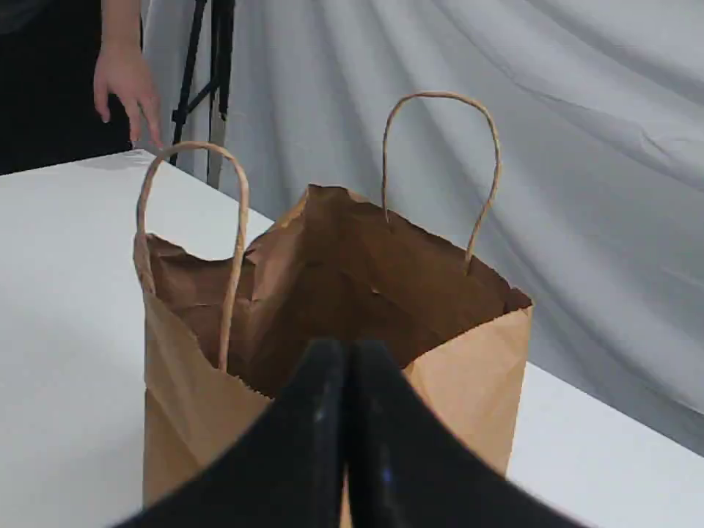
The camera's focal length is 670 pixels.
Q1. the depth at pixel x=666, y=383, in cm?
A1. 119.3

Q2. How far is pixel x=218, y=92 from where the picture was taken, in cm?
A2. 159.0

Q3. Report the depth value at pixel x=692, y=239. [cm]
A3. 106.8

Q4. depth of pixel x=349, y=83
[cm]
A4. 135.4

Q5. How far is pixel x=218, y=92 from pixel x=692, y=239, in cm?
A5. 107.2

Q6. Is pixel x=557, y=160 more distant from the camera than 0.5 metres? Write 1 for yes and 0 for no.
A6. 1

